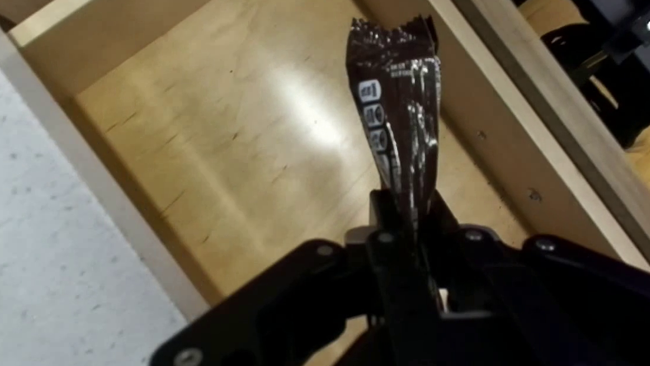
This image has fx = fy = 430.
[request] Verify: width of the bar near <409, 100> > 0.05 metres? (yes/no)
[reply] No
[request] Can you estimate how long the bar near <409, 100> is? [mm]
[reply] Around 64 millimetres
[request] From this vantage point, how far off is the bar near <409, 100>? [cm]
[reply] Around 14.5 centimetres
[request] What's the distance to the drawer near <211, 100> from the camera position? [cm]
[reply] Around 35.6 centimetres
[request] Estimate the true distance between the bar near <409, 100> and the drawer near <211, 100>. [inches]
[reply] Around 9.7 inches
